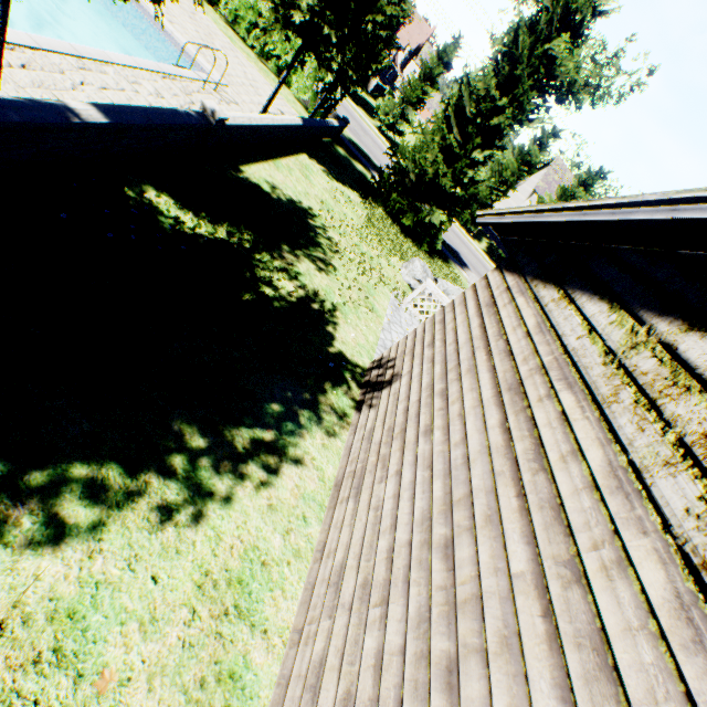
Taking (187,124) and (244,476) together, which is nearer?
(244,476)

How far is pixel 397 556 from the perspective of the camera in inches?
129

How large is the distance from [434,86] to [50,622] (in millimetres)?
37849

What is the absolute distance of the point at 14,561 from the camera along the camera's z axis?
2.64 m

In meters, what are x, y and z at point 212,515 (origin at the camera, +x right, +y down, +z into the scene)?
(-1.51, 1.74, 3.80)

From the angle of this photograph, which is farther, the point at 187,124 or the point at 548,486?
the point at 187,124

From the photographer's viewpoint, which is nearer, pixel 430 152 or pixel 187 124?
pixel 187 124

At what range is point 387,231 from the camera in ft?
48.4

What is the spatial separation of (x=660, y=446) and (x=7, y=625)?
179 inches

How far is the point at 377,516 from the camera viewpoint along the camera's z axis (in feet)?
12.8

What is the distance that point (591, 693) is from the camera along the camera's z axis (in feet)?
5.63

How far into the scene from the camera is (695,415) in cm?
220

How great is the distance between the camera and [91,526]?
3059 millimetres

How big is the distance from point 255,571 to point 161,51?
49.2 ft

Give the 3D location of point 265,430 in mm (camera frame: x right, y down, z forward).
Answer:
(-1219, 1066, 4906)

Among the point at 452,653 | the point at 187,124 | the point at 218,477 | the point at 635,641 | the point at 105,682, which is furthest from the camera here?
the point at 187,124

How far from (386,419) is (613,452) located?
3209mm

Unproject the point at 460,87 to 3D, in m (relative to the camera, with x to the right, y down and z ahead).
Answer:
(4.09, -10.18, 13.55)

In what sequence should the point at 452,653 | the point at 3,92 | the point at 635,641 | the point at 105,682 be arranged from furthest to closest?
the point at 3,92
the point at 105,682
the point at 452,653
the point at 635,641

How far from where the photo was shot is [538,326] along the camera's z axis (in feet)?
13.3

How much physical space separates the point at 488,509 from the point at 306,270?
6.69 metres

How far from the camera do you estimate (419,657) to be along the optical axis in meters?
2.47

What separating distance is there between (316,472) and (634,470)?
12.5 ft
